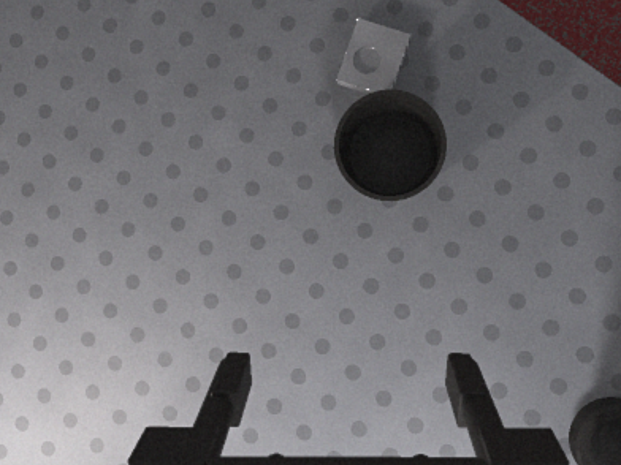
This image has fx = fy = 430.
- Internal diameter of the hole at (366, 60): 0.030 m
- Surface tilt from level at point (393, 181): 0 degrees
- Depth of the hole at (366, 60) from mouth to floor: 0.005 m
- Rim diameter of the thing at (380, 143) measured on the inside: 0.098 m
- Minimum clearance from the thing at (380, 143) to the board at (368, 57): 0.008 m
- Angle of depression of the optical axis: 79 degrees
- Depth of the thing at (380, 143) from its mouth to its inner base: 0.063 m
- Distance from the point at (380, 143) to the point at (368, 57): 0.094 m
